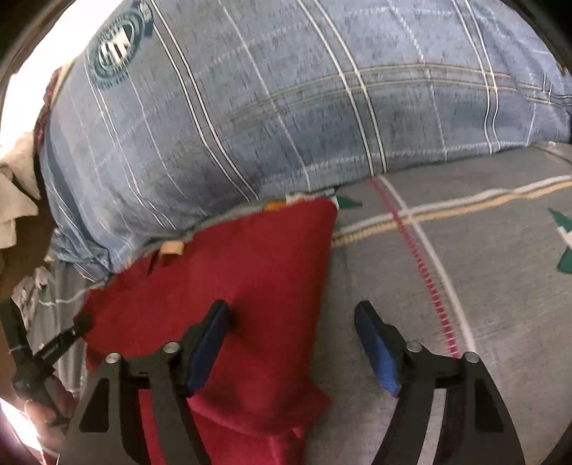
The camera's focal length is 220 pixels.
farther target (the blue pillow near (286, 107), the point at (141, 226)) ... The point at (141, 226).
the grey sheet near (465, 250) depth (from camera) ... 107 millimetres.
depth to the point at (185, 131) ... 201 millimetres.
the point at (327, 325) range from camera ... 124 millimetres.
nearest pick (the point at (442, 323), the point at (316, 123)) ... The point at (442, 323).
closer: the point at (371, 370) or the point at (118, 238) ... The point at (371, 370).
